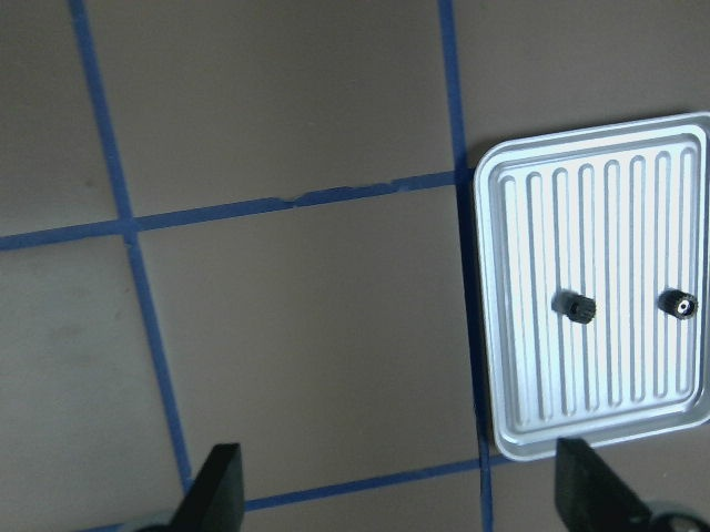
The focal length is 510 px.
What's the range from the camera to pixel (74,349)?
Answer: 0.377 meters
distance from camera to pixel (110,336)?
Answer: 0.378 meters
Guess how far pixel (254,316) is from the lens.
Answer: 0.384 meters
